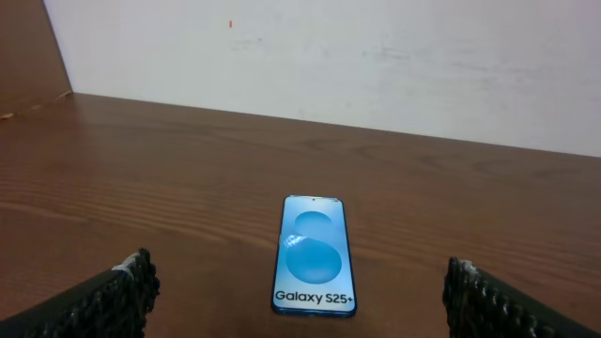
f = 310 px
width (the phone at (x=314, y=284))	0.075 meters
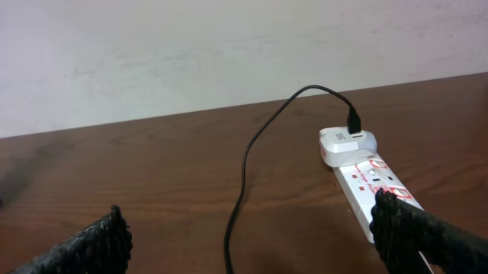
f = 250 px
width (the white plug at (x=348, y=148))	0.045 meters
